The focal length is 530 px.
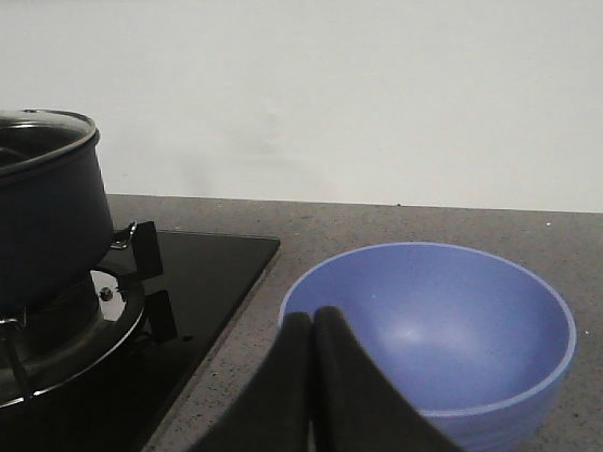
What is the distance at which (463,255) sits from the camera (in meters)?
0.332

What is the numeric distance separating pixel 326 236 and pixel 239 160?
15.1 centimetres

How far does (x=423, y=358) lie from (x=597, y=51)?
12.73 inches

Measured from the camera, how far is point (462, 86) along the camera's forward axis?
19.74 inches

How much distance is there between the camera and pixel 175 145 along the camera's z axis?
61.5 cm

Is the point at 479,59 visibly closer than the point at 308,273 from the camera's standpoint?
No

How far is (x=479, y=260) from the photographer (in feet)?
1.067

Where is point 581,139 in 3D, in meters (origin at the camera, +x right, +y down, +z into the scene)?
(0.264, -0.082, 0.496)

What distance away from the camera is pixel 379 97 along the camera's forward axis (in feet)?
1.728

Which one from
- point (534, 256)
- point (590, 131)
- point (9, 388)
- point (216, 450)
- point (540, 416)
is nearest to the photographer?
point (216, 450)

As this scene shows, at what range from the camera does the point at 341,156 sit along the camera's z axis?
1.863ft

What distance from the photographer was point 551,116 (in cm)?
49.3

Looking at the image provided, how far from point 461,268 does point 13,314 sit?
274 millimetres

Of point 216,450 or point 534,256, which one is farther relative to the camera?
point 534,256

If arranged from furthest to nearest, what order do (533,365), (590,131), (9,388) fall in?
1. (590,131)
2. (9,388)
3. (533,365)

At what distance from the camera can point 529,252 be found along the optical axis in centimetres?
46.6

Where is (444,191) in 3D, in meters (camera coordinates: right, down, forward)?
(0.150, -0.037, 0.556)

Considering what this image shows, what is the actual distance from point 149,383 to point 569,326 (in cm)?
24.9

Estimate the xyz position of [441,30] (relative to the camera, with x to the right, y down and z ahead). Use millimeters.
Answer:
(130, -181, 484)

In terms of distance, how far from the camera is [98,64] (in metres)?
0.592

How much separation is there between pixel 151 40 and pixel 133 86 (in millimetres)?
58

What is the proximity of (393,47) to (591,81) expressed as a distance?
181 millimetres

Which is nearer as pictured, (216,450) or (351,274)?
(216,450)
